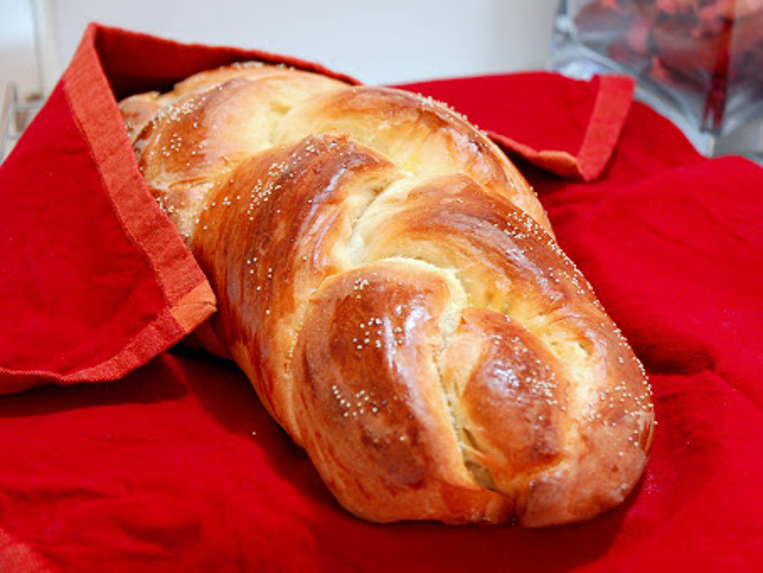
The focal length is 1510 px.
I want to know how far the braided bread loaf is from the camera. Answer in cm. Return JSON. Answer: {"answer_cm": 60.9}
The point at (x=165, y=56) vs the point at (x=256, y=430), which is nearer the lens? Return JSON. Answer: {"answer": "point at (x=256, y=430)"}
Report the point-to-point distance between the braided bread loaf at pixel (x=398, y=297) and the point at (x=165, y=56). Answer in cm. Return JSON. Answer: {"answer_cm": 24.9}
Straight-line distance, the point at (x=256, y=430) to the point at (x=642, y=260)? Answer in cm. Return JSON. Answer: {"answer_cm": 21.2}
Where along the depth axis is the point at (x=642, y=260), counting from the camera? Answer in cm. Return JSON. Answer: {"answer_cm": 73.4}
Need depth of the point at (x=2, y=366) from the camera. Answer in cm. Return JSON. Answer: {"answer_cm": 65.4}
